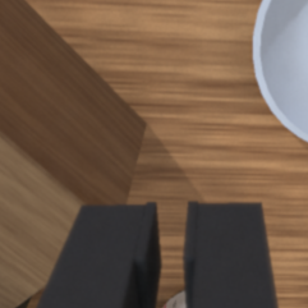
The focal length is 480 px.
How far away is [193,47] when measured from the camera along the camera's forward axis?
0.213m

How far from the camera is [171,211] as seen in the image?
258mm

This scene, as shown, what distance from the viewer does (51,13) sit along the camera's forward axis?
0.213 meters

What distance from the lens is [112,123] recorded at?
205 millimetres

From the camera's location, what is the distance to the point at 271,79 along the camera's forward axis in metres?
0.200
